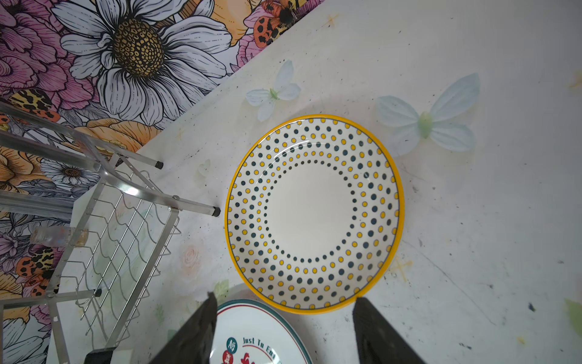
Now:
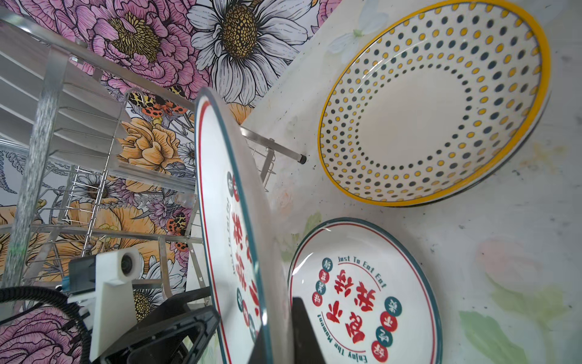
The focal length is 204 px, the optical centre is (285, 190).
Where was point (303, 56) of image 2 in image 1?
[221, 93]
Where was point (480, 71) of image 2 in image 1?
[363, 187]
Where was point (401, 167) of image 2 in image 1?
[302, 260]
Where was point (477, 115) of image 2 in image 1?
[360, 227]
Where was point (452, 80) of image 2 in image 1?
[343, 186]
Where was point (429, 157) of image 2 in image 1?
[324, 256]
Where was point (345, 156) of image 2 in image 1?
[253, 234]
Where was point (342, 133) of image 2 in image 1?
[252, 206]
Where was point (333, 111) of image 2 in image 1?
[243, 182]
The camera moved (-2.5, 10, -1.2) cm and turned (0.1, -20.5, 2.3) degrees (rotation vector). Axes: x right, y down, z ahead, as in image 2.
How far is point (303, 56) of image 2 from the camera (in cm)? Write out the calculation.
Same point in image 1: (221, 93)
Lens distortion: small, but non-square pixels can throw off triangulation
Depth by eye ≈ 48.1 cm
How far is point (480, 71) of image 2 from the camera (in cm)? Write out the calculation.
Same point in image 1: (363, 187)
Lens distortion: small, but non-square pixels can throw off triangulation
Depth by eye ≈ 19.7 cm
